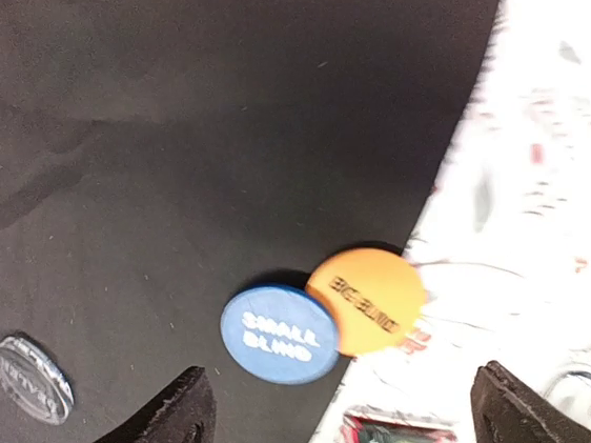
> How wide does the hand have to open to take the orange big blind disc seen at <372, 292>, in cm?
About 3.7 centimetres across.
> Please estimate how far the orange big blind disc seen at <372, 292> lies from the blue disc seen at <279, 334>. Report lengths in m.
Just about 0.041 metres.
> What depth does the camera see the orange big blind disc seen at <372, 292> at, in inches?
Estimated at 5.3 inches.
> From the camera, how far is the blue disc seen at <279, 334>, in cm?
Somewhere near 13.5 centimetres.
